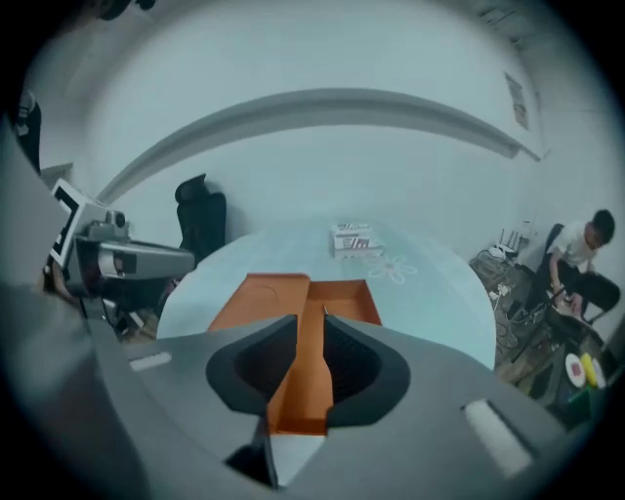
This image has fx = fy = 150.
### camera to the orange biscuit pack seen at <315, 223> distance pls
no orange biscuit pack in this image

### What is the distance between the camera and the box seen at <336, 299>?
311 mm

